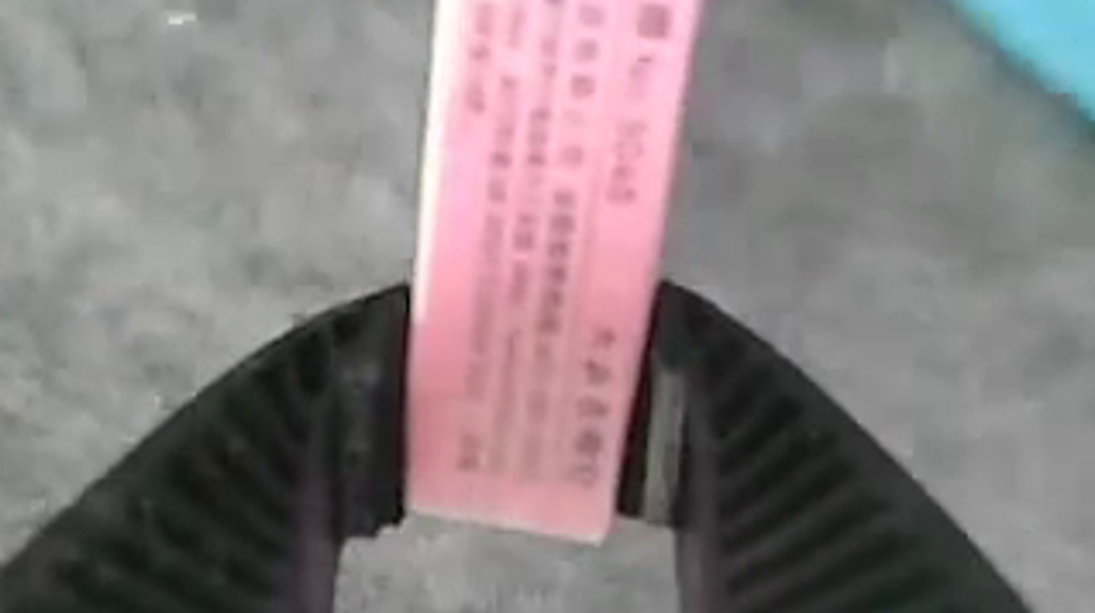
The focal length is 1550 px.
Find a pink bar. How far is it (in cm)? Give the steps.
Position in the image: (545, 163)
Opposite edges: (427, 82), (684, 109)
Apparent size = √((684 - 427)² + (109 - 82)²) = 258 px
True size ≈ 1.8 cm
Distance from the camera = focal length · true size / apparent size = 1550 · 1.8 / 258 = 10.8 cm
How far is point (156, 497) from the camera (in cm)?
10.1
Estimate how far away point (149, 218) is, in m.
0.151
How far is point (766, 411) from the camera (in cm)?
11.6
